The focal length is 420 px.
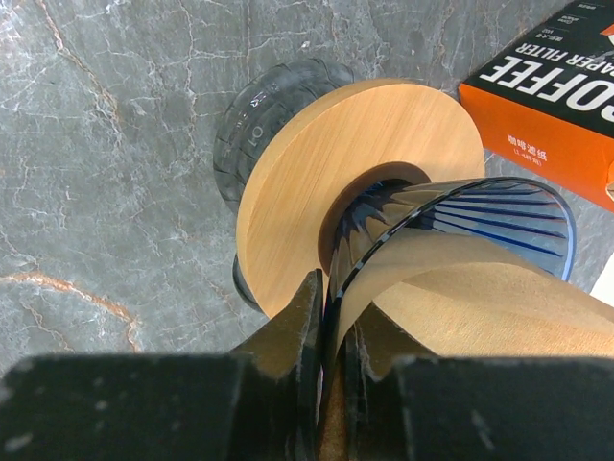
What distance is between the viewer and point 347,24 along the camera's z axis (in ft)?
0.775

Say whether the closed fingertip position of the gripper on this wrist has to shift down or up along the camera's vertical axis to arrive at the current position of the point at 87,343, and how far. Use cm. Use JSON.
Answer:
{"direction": "down", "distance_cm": 5.6}

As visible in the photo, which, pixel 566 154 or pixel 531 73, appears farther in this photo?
pixel 531 73

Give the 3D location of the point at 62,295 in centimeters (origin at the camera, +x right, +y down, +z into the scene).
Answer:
(-14.4, 3.8, 25.5)

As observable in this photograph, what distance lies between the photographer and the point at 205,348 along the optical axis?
1.061 feet

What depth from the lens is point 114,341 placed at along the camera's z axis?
0.286 m

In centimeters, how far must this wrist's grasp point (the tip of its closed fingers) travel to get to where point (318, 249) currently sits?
2.1

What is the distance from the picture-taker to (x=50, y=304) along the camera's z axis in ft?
0.838

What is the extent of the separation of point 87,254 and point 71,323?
0.051 metres

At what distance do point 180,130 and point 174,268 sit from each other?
9.2 centimetres

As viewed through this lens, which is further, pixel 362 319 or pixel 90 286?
pixel 90 286

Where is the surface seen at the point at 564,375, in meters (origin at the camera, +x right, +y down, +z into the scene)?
(0.020, 0.011, 0.031)

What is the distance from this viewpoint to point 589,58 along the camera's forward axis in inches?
9.50

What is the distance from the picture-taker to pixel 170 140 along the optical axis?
23.2 cm

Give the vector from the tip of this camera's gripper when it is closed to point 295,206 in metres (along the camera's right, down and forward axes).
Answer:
(-0.013, -0.026, 0.004)

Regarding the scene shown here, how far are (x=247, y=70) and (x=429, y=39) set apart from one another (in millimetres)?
121

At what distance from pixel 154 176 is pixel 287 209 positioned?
0.389ft

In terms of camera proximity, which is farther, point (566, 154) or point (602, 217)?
point (602, 217)

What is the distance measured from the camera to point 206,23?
0.209 meters

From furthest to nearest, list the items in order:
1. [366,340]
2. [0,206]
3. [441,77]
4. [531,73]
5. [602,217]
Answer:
[602,217] → [441,77] → [531,73] → [0,206] → [366,340]

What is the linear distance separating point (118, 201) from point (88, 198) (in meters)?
0.014

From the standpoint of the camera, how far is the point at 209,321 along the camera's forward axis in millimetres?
310

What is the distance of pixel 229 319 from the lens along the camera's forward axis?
0.318m

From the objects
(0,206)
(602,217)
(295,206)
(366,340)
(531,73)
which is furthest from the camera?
(602,217)

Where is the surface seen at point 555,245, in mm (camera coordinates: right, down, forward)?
(89, 5, 141)

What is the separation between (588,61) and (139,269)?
11.97 inches

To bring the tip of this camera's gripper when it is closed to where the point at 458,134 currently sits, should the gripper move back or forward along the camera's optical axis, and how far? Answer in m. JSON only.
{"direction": "forward", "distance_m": 0.020}
